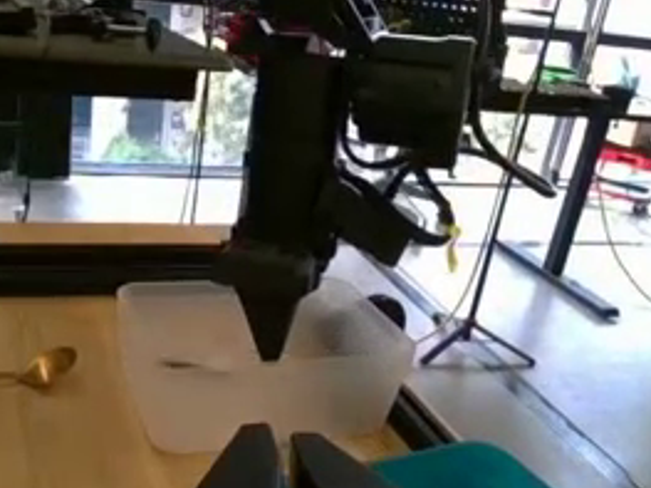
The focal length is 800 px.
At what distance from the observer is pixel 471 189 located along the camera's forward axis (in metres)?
3.822

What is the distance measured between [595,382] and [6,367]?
8.130 ft

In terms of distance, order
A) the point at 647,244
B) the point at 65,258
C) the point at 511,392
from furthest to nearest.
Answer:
the point at 647,244
the point at 511,392
the point at 65,258

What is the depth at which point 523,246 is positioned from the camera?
3.847 m

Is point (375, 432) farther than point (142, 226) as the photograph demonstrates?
No

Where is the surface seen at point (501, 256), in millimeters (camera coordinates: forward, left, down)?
(3799, -783, 68)

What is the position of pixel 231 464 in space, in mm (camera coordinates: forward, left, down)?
(88, 11, 25)

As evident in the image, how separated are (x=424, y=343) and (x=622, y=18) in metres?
2.626

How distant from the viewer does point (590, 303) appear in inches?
132.20

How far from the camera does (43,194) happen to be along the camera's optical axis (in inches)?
131.10

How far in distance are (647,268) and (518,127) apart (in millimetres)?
1285

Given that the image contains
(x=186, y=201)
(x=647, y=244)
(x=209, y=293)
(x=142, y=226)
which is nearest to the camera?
(x=209, y=293)

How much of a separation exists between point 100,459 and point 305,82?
261 mm

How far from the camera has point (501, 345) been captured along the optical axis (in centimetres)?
287.7

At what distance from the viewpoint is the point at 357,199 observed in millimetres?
522

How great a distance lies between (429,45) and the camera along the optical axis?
49.8cm

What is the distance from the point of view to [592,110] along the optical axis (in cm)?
297.2

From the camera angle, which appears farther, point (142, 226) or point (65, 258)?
point (142, 226)

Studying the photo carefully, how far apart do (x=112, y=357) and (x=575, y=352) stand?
8.489 ft

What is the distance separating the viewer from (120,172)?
3.553m

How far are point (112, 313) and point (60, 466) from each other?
21.7cm

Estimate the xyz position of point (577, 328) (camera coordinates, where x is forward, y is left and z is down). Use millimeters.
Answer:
(3149, -937, 327)

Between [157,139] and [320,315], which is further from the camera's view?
[157,139]
